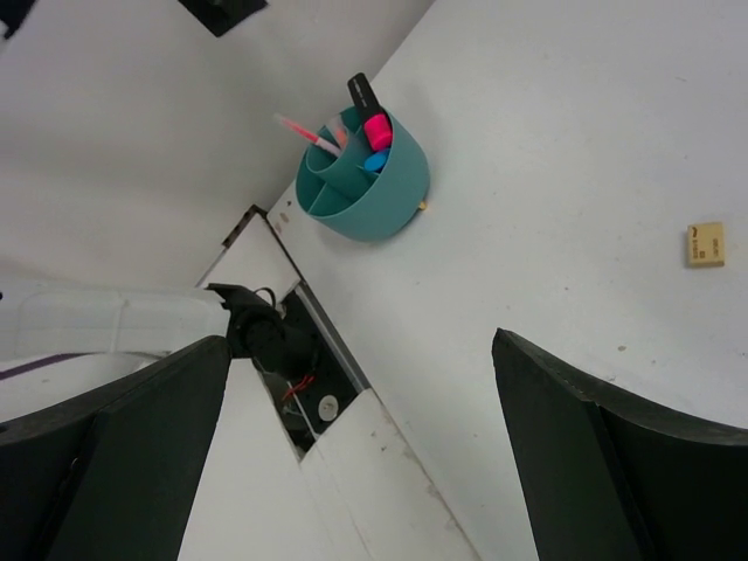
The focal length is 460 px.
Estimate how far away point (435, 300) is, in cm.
50.0
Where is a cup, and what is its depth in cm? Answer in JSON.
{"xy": [368, 193], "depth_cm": 47.9}
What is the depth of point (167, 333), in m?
0.423
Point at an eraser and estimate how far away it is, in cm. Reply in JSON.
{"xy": [705, 244], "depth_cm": 35.1}
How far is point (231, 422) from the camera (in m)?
0.642
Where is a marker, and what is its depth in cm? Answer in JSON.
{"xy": [366, 103], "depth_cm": 50.6}
